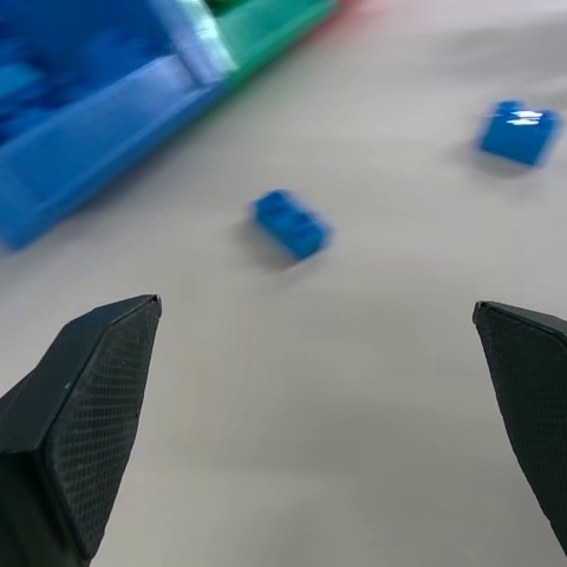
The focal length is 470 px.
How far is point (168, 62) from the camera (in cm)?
20.1
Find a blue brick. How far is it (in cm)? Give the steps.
Location: (520, 135)
Edges: (488, 121), (552, 143)
Apparent span = √((552 − 488)² + (143 − 121)²) = 68 px
True span ≈ 3.1 cm
Depth = focal length × true span / apparent span = 470 × 3.1 / 68 = 21.4 cm
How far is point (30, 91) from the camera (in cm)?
24.3
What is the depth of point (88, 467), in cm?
6.6
